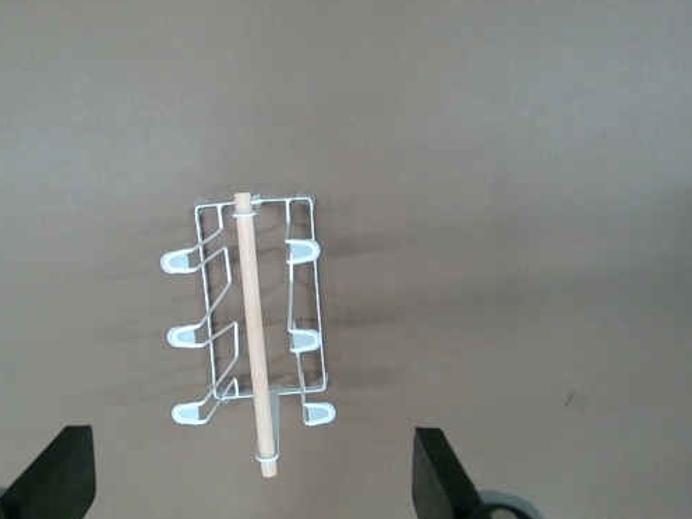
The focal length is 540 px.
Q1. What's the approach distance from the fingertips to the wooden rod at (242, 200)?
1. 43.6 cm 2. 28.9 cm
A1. 2

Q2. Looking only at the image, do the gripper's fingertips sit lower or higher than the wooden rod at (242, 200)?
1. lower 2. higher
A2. 1

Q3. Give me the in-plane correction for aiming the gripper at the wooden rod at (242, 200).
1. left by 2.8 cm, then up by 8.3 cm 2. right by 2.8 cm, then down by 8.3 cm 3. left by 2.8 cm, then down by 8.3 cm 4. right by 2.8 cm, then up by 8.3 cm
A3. 1

